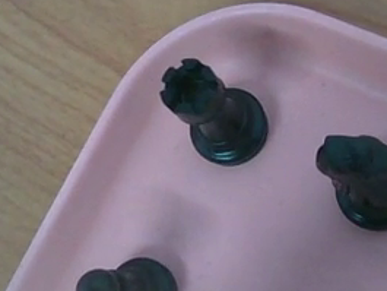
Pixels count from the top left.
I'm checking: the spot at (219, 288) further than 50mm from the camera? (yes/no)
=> yes
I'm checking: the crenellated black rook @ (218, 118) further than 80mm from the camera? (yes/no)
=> yes
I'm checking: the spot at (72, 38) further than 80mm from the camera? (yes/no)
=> yes
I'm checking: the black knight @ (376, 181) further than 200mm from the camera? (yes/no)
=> no
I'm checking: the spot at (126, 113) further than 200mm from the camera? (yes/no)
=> no
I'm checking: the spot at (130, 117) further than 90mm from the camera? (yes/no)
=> yes
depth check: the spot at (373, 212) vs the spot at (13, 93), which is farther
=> spot at (13, 93)
